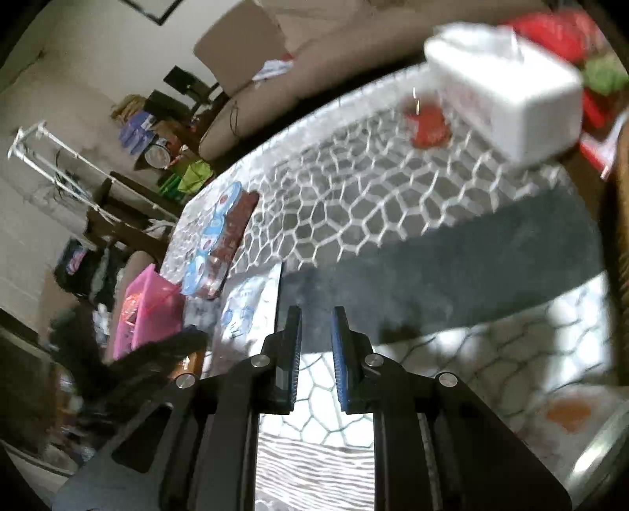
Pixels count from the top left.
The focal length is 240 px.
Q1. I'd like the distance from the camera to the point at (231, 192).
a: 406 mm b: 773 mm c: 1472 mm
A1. a

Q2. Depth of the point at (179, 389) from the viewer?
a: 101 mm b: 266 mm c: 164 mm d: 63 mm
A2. d

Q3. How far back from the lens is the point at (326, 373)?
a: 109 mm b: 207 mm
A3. b

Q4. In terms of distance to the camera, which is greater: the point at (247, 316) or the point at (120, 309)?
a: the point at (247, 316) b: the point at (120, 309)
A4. b

